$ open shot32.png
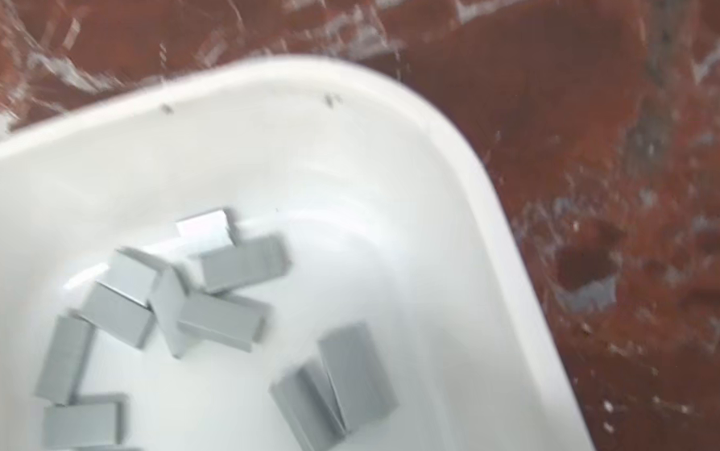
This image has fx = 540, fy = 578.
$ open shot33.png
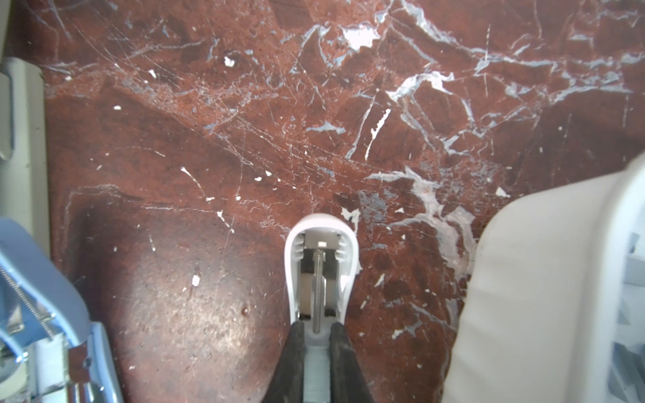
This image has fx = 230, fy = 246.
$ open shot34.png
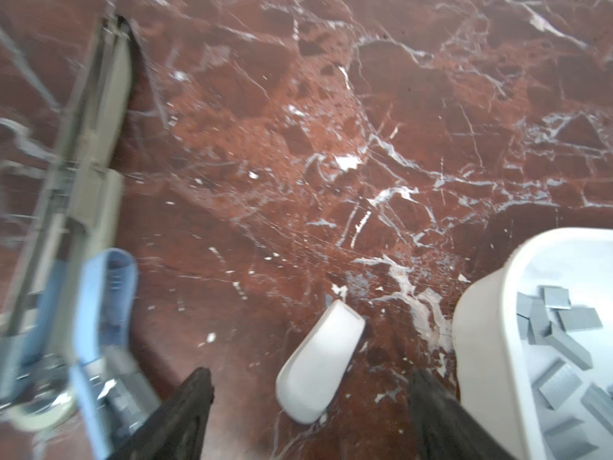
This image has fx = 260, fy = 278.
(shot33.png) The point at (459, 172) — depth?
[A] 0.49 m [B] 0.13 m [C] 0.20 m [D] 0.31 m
[B]
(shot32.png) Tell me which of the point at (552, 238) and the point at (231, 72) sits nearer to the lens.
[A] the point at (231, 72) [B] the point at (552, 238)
[A]
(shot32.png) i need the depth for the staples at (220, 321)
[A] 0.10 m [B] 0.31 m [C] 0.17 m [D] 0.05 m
[C]
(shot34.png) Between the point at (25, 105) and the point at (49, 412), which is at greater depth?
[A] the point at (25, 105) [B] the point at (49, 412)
[A]
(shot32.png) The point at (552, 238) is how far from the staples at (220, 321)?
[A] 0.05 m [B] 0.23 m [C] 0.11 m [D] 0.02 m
[C]
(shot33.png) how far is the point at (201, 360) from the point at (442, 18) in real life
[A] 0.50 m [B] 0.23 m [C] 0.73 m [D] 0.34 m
[B]
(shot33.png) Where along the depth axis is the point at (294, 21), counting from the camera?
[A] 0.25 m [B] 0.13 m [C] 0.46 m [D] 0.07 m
[B]
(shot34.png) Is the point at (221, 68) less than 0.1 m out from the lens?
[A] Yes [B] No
[B]
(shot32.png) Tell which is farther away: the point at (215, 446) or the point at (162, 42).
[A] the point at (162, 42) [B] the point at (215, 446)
[A]
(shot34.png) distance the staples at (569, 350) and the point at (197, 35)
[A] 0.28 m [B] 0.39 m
[B]
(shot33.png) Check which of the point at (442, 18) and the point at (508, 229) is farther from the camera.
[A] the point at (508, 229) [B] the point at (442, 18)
[B]
